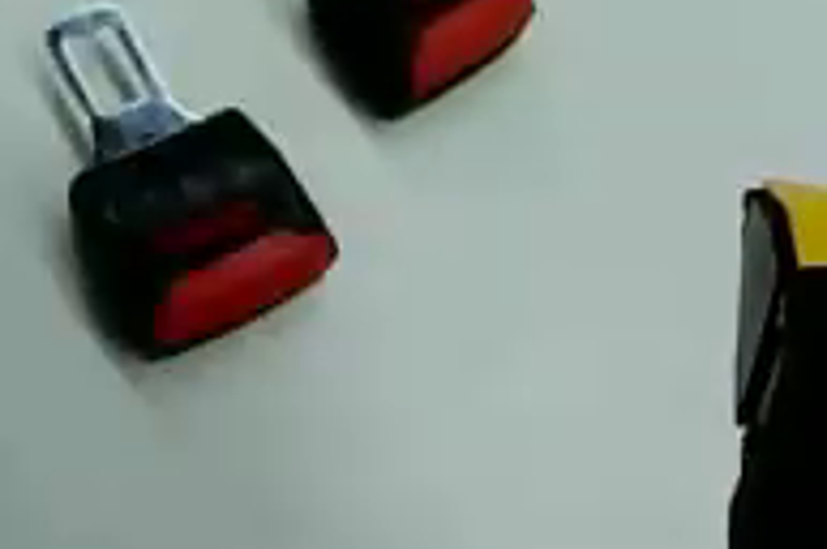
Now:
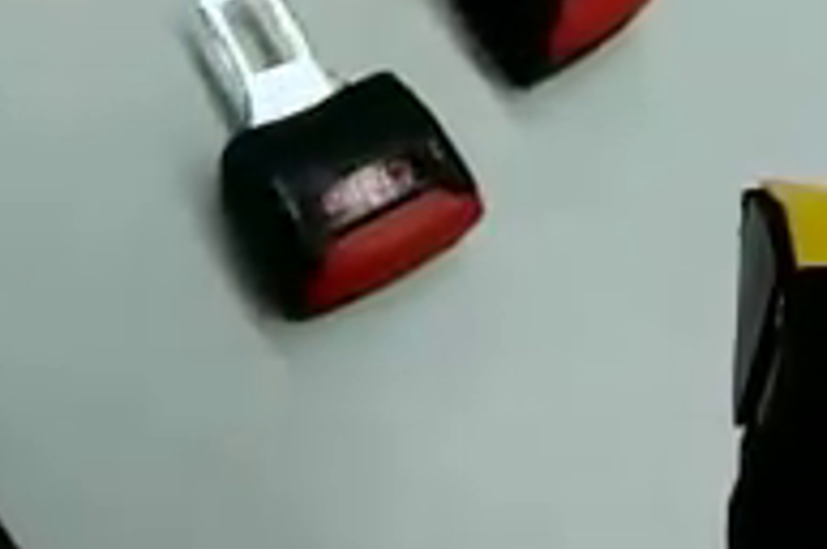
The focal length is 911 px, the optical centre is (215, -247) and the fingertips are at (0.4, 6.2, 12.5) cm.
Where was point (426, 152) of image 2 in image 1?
[273, 191]
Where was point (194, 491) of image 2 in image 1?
[50, 526]
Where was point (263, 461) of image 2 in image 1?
[119, 498]
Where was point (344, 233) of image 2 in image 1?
[194, 273]
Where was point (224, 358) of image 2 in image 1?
[83, 397]
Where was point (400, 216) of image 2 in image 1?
[249, 256]
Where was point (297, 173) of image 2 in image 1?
[147, 213]
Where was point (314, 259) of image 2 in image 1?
[165, 299]
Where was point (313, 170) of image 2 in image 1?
[162, 210]
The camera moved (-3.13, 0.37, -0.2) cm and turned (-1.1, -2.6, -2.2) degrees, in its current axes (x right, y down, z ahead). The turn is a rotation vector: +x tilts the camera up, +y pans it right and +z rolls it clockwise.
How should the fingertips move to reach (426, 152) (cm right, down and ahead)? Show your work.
In image 1: (273, 191)
Lens distortion: too large to triangulate
Depth ≈ 19.1 cm
Right of the camera ≈ 4.8 cm
Down from the camera ≈ 9.1 cm
Offset = (right, down, depth) − fingertips = (4.8, 9.1, 19.1) − (0.4, 6.2, 12.5) = (4.4, 2.9, 6.6) cm
Would the fingertips close on that exact spot? no
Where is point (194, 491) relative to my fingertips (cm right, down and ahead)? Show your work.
In image 1: (50, 526)
Lens distortion: too large to triangulate
Depth ≈ 15.6 cm
Right of the camera ≈ -0.5 cm
Down from the camera ≈ 16.7 cm
Offset = (right, down, depth) − fingertips = (-0.5, 16.7, 15.6) − (0.4, 6.2, 12.5) = (-0.9, 10.5, 3.1) cm
Would the fingertips close on that exact spot? no
